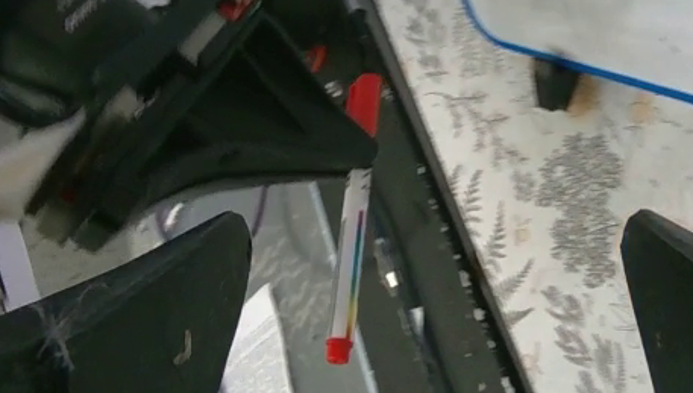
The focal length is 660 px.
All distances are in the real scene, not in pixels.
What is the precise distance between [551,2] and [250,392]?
472 mm

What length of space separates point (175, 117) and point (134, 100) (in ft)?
0.062

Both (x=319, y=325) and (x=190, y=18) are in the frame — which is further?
(x=319, y=325)

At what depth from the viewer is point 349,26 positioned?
1.834 ft

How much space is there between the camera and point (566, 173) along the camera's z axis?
0.363m

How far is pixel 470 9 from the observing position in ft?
1.233

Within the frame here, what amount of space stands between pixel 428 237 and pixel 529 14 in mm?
182

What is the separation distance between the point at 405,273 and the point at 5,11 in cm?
31.9

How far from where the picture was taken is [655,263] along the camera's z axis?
0.121 metres

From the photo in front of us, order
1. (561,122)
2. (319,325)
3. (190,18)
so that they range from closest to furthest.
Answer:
(190,18) < (561,122) < (319,325)

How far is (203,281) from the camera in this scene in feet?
0.413

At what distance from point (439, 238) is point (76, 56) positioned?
0.282 metres

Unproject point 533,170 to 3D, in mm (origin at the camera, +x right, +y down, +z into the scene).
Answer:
(112, -15, 384)

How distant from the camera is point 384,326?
48.7 cm

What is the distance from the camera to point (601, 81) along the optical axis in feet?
1.137

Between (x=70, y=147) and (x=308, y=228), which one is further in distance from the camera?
(x=308, y=228)

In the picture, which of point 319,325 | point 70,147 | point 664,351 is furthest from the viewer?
point 319,325

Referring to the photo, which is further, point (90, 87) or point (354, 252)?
point (354, 252)

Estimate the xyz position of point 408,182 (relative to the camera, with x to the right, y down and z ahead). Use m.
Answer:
(0.047, -0.010, 0.481)

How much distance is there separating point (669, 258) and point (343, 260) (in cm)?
17.2

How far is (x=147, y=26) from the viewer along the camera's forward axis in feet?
0.762

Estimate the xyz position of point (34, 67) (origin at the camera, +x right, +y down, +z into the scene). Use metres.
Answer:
(-0.099, -0.042, 0.221)

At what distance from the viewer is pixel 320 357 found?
1.826 feet
